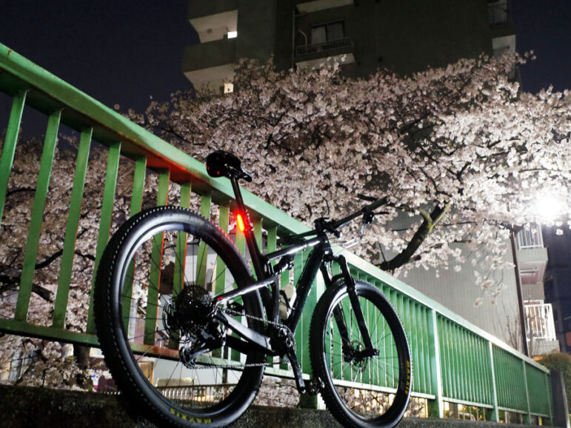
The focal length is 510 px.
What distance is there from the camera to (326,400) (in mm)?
2714

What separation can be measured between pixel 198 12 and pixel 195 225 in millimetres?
27671

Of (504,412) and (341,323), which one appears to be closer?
(341,323)

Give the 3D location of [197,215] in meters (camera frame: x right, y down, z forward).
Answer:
(-0.38, 0.01, 2.25)

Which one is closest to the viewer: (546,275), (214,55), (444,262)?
(444,262)

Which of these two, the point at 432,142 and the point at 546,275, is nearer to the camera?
the point at 432,142

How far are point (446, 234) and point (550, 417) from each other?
528 cm

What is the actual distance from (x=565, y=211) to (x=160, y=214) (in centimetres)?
1244

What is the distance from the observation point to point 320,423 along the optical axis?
9.90ft

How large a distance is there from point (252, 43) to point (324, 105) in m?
14.2

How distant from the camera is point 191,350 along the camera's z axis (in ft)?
6.96

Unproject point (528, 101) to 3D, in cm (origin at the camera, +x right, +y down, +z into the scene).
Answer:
(577, -267, 1188)

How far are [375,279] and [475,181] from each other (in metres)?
7.56

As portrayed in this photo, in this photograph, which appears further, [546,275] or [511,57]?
[546,275]

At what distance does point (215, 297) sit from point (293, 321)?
26.4 inches

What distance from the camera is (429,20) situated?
73.5 ft

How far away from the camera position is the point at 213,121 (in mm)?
13160

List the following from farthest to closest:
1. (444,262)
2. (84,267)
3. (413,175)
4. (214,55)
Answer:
(214,55), (444,262), (413,175), (84,267)

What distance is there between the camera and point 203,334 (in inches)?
81.8

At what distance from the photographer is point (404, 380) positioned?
332cm

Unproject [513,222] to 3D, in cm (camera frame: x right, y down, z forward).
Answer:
(563, 21, 1233)

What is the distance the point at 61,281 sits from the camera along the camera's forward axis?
2075 mm

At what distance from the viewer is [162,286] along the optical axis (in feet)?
8.83
